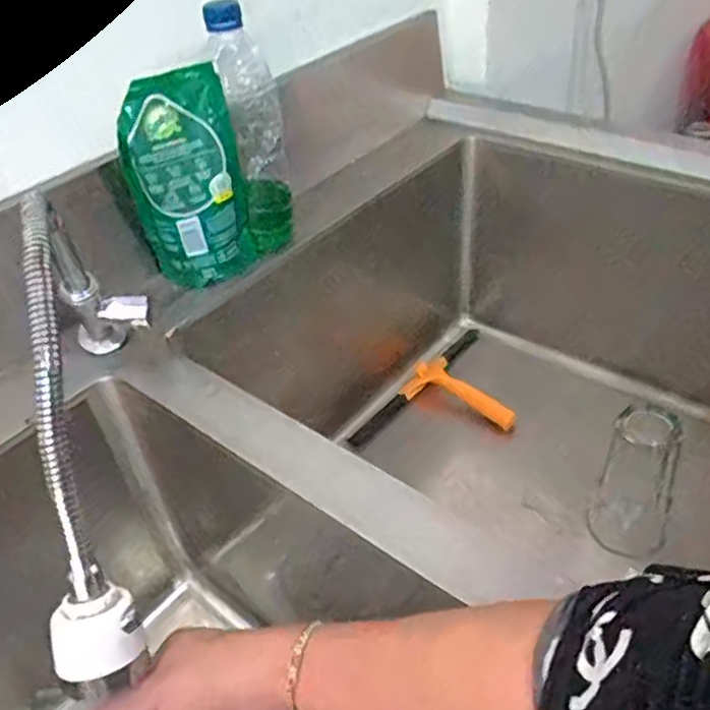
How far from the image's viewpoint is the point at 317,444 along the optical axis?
478mm

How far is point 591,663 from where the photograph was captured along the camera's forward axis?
0.910ft

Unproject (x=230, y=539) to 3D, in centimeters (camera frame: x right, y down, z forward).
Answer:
(-12.7, 18.9, 69.0)

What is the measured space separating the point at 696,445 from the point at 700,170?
1.135 feet

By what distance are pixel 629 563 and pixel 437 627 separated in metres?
0.45

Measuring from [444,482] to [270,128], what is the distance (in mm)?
464

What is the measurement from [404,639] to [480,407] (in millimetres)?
551

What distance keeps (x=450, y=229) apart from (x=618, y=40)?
473 mm

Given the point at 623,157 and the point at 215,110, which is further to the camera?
the point at 623,157

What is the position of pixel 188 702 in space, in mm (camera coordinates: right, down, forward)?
(-94, 197, 382)

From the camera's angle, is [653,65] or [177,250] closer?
[177,250]

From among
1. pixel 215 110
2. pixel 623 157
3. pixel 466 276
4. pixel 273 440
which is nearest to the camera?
pixel 273 440

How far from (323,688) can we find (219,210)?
16.32 inches

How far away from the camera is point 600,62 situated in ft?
3.81

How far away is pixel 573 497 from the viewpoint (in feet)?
2.54

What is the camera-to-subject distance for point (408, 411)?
2.932 feet

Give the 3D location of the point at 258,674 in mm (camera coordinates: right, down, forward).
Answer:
(-53, 176, 372)

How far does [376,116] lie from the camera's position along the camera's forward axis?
0.95 metres

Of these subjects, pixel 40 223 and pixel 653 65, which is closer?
pixel 40 223

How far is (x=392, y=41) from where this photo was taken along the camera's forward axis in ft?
2.85

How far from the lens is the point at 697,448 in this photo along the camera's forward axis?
2.821 feet

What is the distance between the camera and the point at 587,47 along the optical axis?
1.16 m

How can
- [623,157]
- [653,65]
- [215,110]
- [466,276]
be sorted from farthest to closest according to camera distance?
[653,65] > [466,276] > [623,157] > [215,110]
